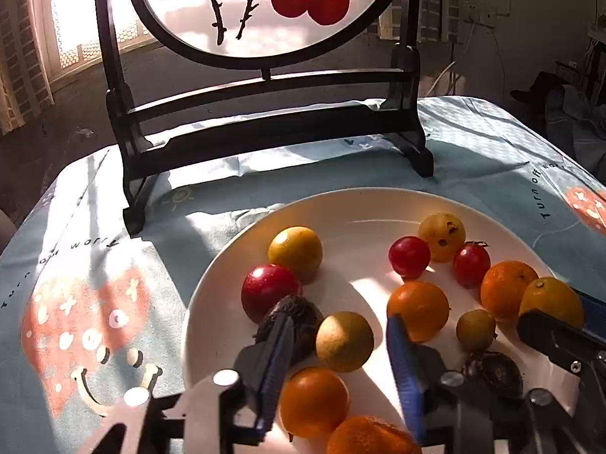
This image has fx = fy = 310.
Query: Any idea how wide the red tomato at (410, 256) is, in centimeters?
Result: 3.1 centimeters
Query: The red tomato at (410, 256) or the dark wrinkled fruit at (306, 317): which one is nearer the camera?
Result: the dark wrinkled fruit
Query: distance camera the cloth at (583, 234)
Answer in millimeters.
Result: 256 millimeters
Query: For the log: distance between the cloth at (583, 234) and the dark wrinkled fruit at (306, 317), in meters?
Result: 0.309 meters
